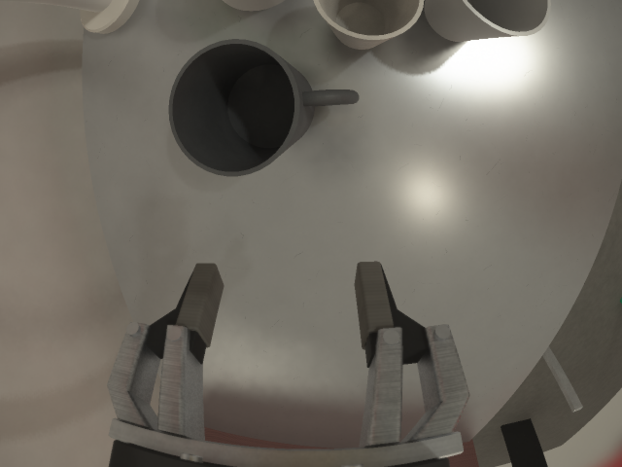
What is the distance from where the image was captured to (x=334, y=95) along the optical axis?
159 millimetres

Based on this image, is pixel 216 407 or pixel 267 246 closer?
pixel 267 246

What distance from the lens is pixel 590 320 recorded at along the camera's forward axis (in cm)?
137.0

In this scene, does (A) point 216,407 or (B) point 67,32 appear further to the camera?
(A) point 216,407

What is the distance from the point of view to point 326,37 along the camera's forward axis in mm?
213

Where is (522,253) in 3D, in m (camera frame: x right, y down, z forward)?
(0.260, 0.025, 0.282)

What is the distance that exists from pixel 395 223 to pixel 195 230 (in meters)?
0.222

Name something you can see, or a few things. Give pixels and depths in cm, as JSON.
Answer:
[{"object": "mug", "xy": [242, 107], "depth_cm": 24.5}, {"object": "cup", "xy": [368, 19], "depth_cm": 19.9}]

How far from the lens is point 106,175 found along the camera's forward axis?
0.292 m

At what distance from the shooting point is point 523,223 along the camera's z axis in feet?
0.874

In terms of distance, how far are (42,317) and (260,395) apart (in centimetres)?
39.1

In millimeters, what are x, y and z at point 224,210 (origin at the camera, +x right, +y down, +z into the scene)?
(-93, -25, 297)

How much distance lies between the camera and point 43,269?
283 millimetres

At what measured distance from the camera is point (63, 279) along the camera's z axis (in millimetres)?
326

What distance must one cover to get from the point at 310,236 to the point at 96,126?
0.300 m

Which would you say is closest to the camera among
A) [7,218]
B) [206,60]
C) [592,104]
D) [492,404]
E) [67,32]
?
[206,60]

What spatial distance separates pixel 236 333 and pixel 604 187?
553 mm

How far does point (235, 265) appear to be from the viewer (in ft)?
1.071
